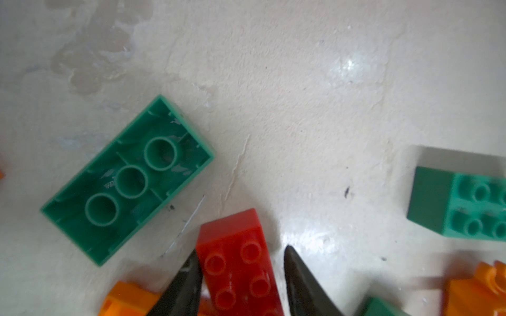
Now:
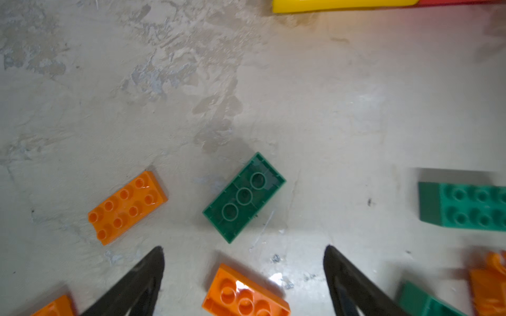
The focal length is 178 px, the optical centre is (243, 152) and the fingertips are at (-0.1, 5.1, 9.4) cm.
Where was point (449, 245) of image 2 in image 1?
[433, 250]
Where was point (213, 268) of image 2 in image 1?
[110, 284]
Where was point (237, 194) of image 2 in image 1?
[117, 176]
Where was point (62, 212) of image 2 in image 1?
out of view
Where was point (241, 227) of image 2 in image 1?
[126, 237]
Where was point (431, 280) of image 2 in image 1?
[401, 291]
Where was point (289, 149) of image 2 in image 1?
[235, 99]
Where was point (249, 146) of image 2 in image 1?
[164, 88]
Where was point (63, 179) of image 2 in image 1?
out of view
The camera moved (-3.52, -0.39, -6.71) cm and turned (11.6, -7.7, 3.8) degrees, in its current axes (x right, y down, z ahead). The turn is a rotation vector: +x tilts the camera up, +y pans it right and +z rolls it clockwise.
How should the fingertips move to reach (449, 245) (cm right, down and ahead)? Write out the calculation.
Match in image 1: (433, 250)
Lens distortion: small
With the camera's turn undone = (433, 250) rotated by (-11.6, 7.7, -3.8) degrees = (544, 312)
Shift in x = 544 - 449 = 95 px
Pixels from centre = 544 - 243 = 301 px
Depth = (focal length * move right - pixels from centre * move ahead) / shift = (178 * (-3.52) - 301 * (-6.71)) / 95 = (-626.56 - (-2019.71)) / 95 = 1393.15 / 95 = 14.7 cm
Right of the camera ~ 17.1 cm
Down from the camera ~ 7.2 cm
Offset = (right, down, depth) - fingertips = (17.1, 7.2, 14.7) - (-0.1, 5.1, 9.4) = (17.2, 2.1, 5.3) cm
Is that point where the fingertips would close? no
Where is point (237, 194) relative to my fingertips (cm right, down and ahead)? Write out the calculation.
Match in image 1: (117, 176)
Lens distortion: small
With the camera's turn undone = (117, 176) rotated by (-11.6, 7.7, -3.8) degrees = (148, 218)
Shift in x = 148 - 237 = -89 px
Pixels from centre = 148 - 243 = -95 px
Depth = (focal length * move right - pixels from centre * move ahead) / shift = (178 * (-3.52) - (-95) * (-6.71)) / (-89) = (-626.56 - 637.45) / (-89) = -1264.01 / (-89) = 14.2 cm
Right of the camera ~ -0.5 cm
Down from the camera ~ 3.1 cm
Offset = (right, down, depth) - fingertips = (-0.5, 3.1, 14.2) - (-0.1, 5.1, 9.4) = (-0.4, -2.0, 4.8) cm
Is that point where the fingertips would close? no
